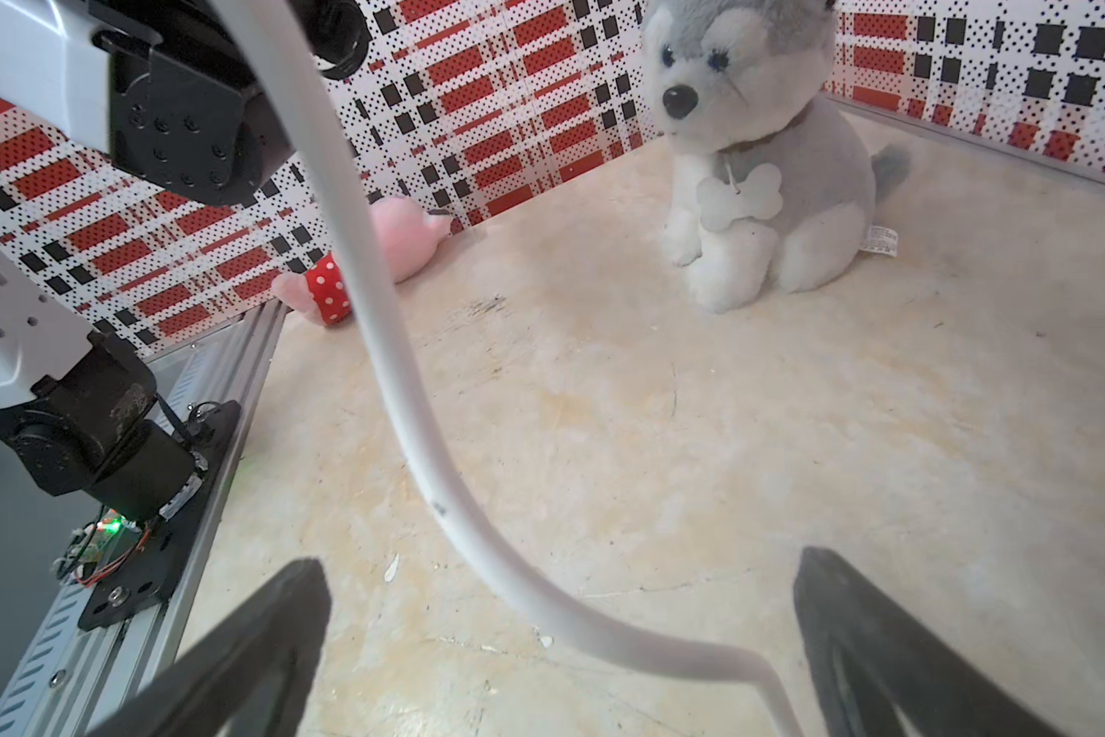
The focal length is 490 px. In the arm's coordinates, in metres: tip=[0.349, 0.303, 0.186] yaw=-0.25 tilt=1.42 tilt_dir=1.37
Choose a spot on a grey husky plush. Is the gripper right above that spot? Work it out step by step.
Grey husky plush: pixel (754, 115)
Where the gripper would land: below the picture
Offset right in the picture: about 0.114 m
Offset up in the picture: about 0.252 m
Picture right, in the arm's axes = (cos(yaw), sin(yaw)) = (cos(-0.25), sin(-0.25)) = (0.969, -0.247)
Picture up, in the arm's axes = (-sin(yaw), cos(yaw)) = (0.247, 0.969)
Move = offset right * picture right + offset up * picture up = 0.114 * (0.969, -0.247) + 0.252 * (0.247, 0.969) = (0.173, 0.216) m
Target = tip + move = (0.349, 0.303) + (0.173, 0.216) = (0.522, 0.519) m
Length of the move = sqrt(0.173^2 + 0.216^2) = 0.277 m
Lined up (within 0.02 m)? 0.277 >= 0.02, so no
